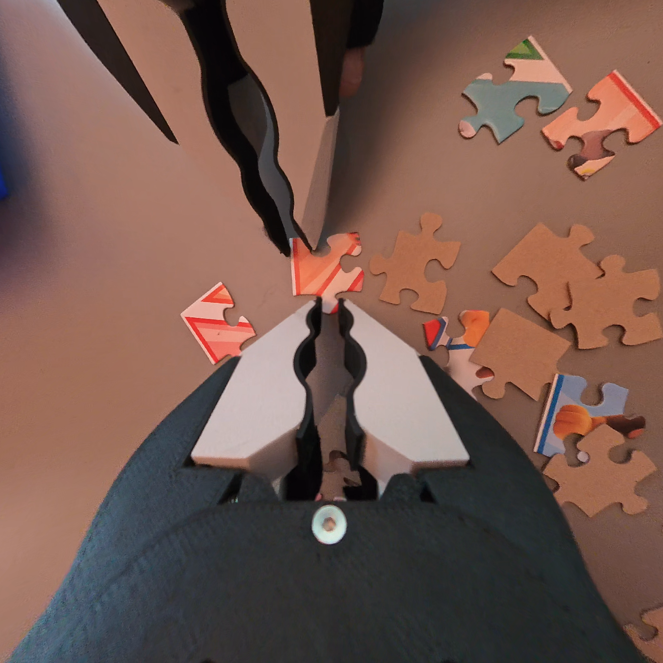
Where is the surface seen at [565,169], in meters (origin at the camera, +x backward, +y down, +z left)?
(-0.137, -0.080, -0.115)

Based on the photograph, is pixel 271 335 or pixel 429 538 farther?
pixel 271 335

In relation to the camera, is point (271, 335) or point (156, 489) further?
point (271, 335)

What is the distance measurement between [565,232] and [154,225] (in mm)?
227

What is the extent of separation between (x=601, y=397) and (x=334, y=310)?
0.469 ft

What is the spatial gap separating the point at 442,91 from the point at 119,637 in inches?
8.43

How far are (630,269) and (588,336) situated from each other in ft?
0.12

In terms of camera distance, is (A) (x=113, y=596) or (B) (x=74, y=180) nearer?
(A) (x=113, y=596)

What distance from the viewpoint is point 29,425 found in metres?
0.19

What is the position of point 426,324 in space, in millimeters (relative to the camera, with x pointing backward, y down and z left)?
(-150, -4, -51)

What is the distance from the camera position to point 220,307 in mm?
166

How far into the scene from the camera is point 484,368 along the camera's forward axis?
14.7 centimetres

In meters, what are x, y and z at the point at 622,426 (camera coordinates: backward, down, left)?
(-0.138, 0.047, -0.144)

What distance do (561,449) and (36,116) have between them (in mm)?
367

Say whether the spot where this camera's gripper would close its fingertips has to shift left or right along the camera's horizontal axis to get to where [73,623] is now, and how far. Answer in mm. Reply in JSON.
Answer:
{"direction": "left", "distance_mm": 39}

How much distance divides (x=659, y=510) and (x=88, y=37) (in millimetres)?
307

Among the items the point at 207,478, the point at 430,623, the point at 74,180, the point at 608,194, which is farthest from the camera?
the point at 74,180

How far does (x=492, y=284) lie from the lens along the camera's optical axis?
0.14m

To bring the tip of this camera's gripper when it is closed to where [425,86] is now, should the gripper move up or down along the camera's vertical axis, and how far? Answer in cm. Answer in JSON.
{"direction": "up", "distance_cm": 11.2}

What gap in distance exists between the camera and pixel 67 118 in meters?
0.17

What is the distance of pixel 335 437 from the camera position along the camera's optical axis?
6.29 inches

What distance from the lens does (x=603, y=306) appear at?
13.5cm

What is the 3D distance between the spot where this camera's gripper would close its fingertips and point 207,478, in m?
0.11

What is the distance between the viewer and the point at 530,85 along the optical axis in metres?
0.14

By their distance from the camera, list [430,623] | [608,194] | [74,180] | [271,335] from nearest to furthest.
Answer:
1. [430,623]
2. [271,335]
3. [608,194]
4. [74,180]

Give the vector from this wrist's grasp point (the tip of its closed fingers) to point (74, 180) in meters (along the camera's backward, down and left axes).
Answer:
(-0.025, -0.080, 0.163)

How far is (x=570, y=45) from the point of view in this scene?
13.4 centimetres
